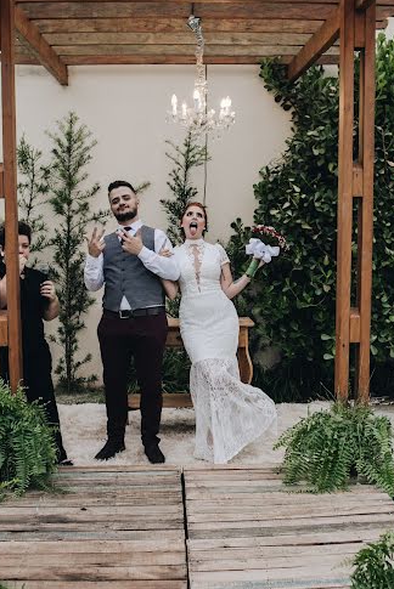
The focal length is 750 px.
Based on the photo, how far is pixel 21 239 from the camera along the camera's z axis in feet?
15.7

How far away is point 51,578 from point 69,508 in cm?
76

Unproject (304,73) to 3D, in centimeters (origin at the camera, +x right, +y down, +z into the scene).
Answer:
(104, -214, 727)

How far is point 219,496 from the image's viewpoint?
380 cm

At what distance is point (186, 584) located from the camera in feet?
9.40

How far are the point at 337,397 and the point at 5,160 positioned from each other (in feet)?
8.16

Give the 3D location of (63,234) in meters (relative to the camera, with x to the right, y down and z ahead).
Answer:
(-1.34, -0.60, 7.58)

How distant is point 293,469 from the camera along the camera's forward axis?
3.95 meters

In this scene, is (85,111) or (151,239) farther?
(85,111)

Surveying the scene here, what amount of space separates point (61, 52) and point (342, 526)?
16.9ft

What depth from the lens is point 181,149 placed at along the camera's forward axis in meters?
7.59

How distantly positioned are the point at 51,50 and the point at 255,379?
12.0 feet

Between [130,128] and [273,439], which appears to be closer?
[273,439]

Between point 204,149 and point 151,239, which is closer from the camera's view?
point 151,239

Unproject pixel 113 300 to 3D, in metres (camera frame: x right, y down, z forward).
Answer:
(-0.56, 0.04, 5.05)

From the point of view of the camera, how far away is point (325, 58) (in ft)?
23.5

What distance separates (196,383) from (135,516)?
6.58ft

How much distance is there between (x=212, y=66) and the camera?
7.52 meters

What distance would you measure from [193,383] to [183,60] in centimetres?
344

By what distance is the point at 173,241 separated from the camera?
7.55 m

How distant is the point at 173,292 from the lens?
5226mm
